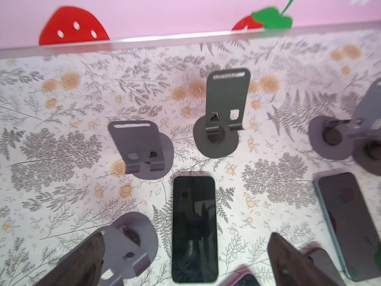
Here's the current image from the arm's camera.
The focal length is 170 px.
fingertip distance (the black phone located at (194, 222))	18.7 centimetres
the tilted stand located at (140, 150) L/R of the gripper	Left
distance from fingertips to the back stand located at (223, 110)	17.8 centimetres
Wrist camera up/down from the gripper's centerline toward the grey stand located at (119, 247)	Down
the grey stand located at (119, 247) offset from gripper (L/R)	Left by 7.4 centimetres
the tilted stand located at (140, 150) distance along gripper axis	14.2 centimetres
